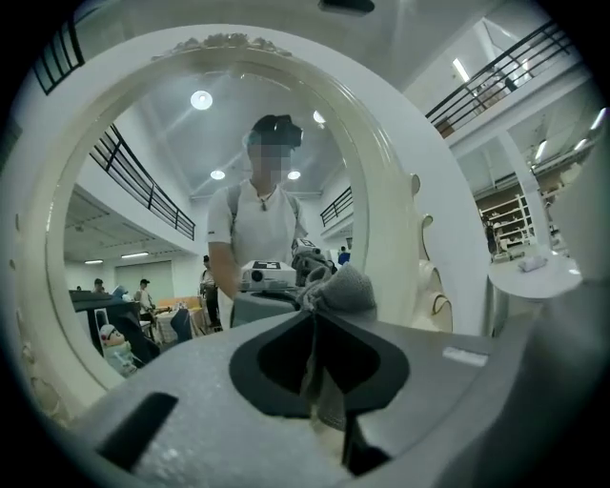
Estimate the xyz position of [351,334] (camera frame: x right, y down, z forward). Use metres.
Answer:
(0.023, 0.051, 0.071)

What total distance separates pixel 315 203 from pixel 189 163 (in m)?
5.370

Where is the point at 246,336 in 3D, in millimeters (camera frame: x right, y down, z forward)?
(-35, 52, 68)

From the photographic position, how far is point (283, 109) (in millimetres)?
2936

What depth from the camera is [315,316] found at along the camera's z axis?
0.103 m

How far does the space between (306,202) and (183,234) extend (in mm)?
5237

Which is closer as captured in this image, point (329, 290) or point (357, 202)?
point (329, 290)

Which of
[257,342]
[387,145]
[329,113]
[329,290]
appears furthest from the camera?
[329,113]

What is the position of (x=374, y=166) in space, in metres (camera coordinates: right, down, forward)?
(0.079, -0.094, 0.157)

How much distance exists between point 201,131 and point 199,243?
388.4cm

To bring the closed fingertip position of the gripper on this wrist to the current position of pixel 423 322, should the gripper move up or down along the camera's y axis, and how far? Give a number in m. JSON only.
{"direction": "down", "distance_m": 0.040}

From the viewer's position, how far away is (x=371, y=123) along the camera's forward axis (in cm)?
16.3

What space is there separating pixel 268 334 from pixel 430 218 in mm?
224

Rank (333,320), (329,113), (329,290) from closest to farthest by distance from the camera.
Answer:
(333,320) < (329,290) < (329,113)

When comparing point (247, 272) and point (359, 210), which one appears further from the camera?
point (247, 272)

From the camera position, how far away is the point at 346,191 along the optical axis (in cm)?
537.9

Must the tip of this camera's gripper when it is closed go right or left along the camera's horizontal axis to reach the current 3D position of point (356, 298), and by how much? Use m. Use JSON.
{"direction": "right", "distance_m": 0.030}

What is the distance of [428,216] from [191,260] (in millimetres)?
6322

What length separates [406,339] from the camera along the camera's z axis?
54 millimetres

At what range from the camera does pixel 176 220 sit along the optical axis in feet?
11.910

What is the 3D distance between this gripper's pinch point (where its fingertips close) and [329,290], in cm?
1.7

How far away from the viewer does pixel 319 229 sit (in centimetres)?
676.4

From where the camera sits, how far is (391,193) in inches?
5.65

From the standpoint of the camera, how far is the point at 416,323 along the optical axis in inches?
4.95

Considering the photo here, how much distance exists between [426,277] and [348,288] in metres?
0.101

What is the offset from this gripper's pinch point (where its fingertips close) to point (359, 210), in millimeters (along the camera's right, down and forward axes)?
(53, -93, 57)

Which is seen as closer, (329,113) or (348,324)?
(348,324)
